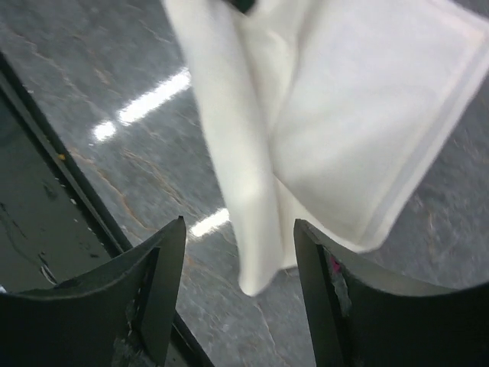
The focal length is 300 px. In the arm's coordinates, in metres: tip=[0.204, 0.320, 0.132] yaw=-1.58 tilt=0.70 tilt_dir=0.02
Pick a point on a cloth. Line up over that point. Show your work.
Cloth: pixel (331, 101)
Going straight down, the gripper lands at: (243, 193)
Offset right in the picture ~ 0.074 m
Offset up in the picture ~ 0.072 m
Picture right, in the arm's axes = (cos(yaw), sin(yaw)) = (cos(-1.58), sin(-1.58)) = (-0.009, -1.000)
Picture up, in the arm's axes = (-sin(yaw), cos(yaw)) = (1.000, -0.009)
Move = offset right * picture right + offset up * picture up = 0.074 * (-0.009, -1.000) + 0.072 * (1.000, -0.009) = (0.071, -0.075) m
Goal = tip + move = (0.204, 0.320) + (0.071, -0.075) = (0.275, 0.245) m
Length of the move = sqrt(0.071**2 + (-0.075)**2) = 0.103 m
Already lined up (within 0.02 m)? 0.103 >= 0.02, so no
